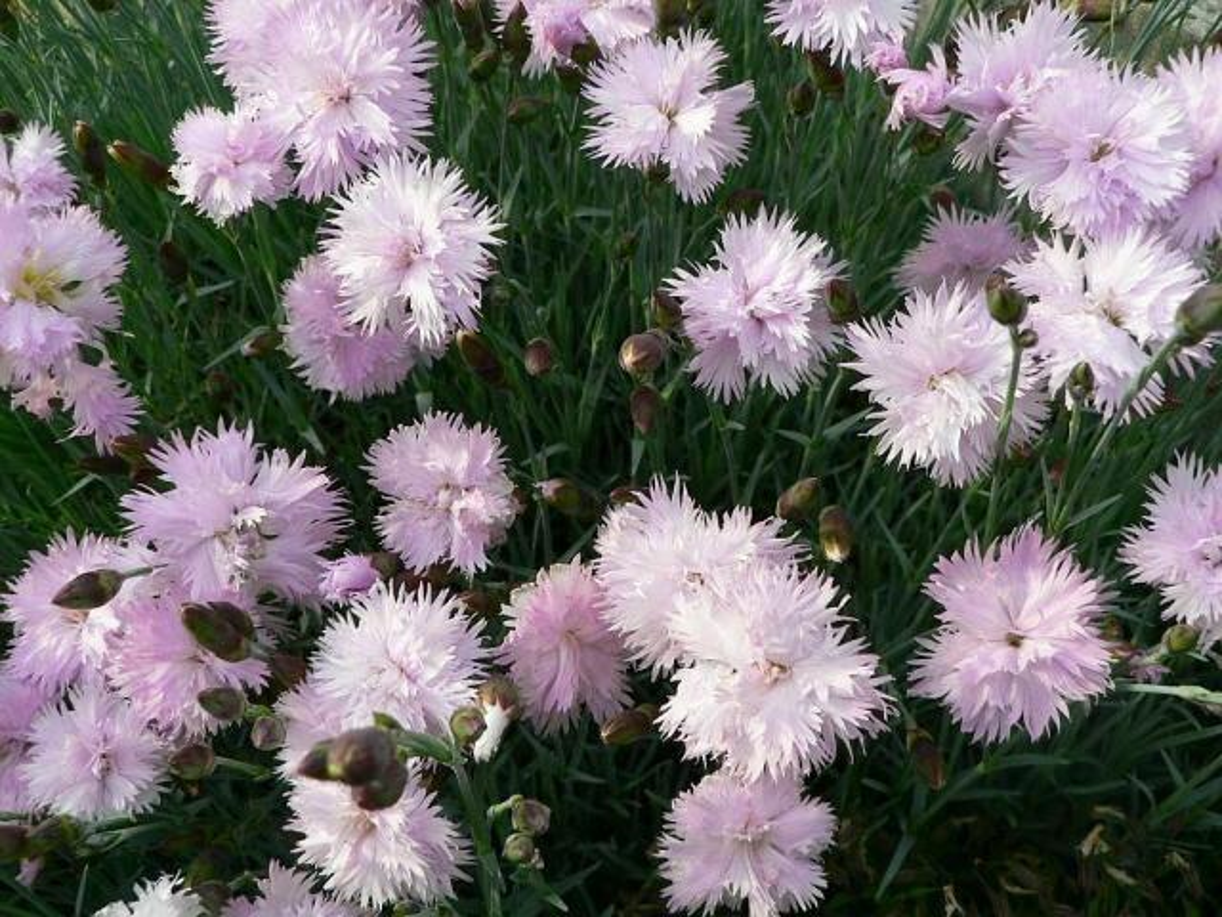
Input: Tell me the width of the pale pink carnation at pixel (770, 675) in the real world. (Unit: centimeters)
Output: Close to 4.2 centimeters.
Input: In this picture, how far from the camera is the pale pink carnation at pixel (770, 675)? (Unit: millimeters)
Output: The depth is 369 millimeters.
